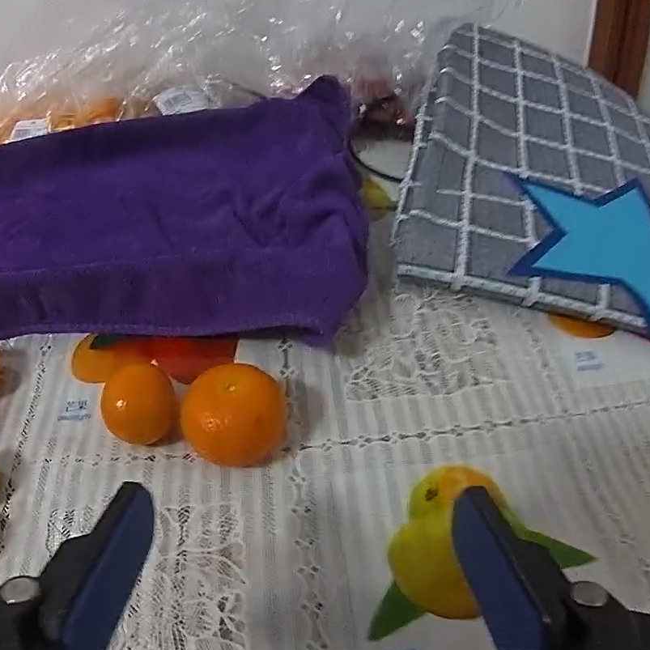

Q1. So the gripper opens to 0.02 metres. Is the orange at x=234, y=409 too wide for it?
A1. yes

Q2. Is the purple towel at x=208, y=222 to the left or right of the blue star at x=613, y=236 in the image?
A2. left

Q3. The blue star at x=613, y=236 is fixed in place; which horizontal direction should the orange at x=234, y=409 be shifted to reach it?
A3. right

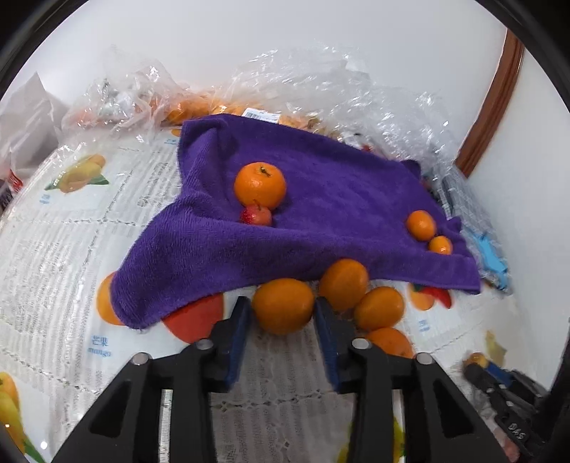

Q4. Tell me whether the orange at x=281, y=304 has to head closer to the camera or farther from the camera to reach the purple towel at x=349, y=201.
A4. farther

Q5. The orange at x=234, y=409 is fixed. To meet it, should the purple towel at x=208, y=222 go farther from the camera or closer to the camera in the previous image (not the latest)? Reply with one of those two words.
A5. closer

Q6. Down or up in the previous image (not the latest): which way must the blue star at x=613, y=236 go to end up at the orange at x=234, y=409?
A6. down

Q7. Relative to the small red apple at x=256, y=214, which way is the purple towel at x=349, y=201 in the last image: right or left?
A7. right

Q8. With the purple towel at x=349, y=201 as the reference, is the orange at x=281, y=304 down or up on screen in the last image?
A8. down

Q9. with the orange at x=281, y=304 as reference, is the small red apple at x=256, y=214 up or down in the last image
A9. up

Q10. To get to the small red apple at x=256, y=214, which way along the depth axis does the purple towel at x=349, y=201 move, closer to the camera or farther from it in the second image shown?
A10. closer

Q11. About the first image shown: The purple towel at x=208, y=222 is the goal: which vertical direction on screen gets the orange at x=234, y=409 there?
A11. up

